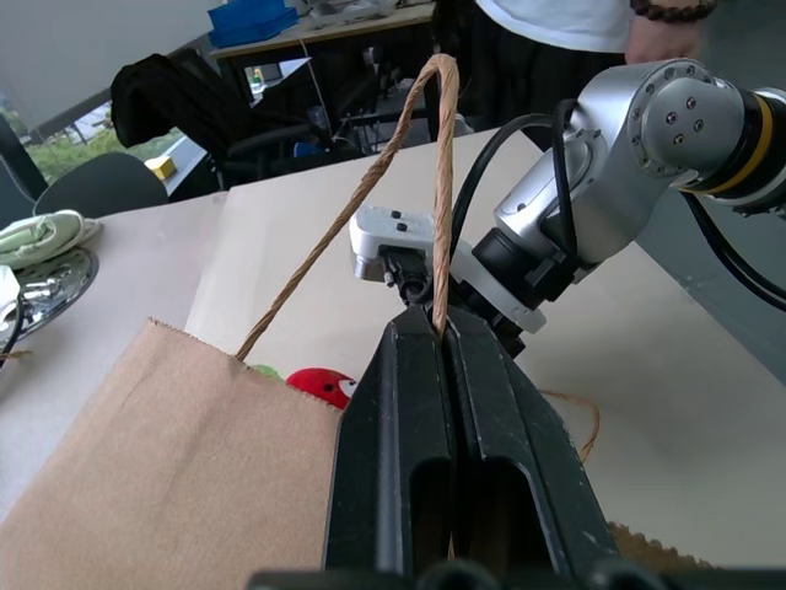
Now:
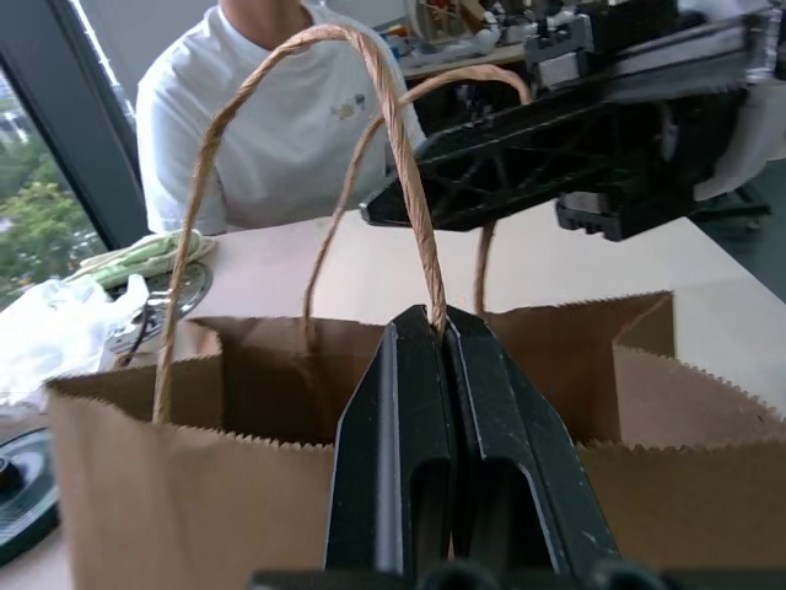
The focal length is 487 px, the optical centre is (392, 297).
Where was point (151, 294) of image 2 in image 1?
[26, 286]
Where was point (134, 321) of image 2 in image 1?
[7, 318]
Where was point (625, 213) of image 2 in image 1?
moved
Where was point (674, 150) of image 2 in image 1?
moved
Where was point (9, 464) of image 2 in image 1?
out of view
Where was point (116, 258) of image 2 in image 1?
out of view
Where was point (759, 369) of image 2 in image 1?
[627, 324]
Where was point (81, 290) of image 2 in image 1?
out of view
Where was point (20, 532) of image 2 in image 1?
out of view
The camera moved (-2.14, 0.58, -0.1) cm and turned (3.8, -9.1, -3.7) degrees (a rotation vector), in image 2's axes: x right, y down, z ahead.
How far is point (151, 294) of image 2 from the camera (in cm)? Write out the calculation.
Match in image 1: (26, 286)
Lens distortion: too large to triangulate
Depth by eye: about 58.1 cm
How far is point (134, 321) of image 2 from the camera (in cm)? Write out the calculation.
Match in image 1: (7, 318)
Lens distortion: too large to triangulate
Depth by eye: about 49.6 cm
